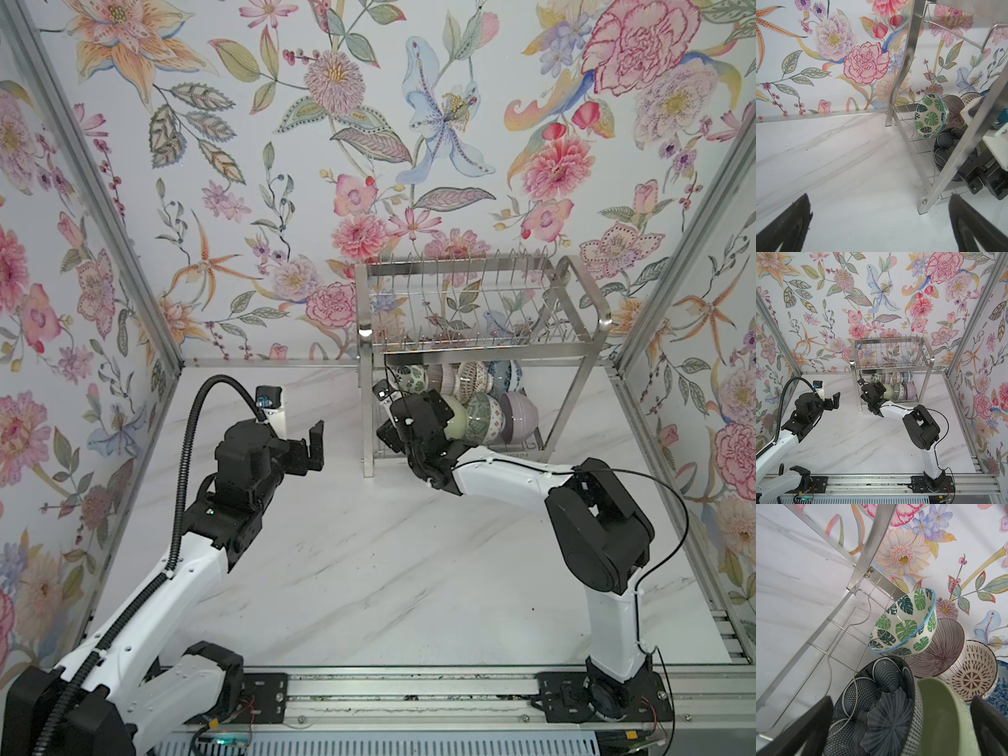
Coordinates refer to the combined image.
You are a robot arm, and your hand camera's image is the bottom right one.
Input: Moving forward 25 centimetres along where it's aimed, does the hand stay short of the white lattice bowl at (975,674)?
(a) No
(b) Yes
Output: a
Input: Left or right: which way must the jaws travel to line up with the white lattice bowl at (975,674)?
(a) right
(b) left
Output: a
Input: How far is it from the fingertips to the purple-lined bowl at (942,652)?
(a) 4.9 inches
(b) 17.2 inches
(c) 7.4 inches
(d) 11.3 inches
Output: c
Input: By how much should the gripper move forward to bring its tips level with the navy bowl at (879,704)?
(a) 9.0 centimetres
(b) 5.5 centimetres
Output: b
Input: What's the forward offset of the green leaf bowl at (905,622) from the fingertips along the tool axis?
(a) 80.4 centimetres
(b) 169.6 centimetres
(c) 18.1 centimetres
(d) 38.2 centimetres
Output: c
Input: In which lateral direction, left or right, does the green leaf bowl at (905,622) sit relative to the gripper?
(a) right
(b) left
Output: a
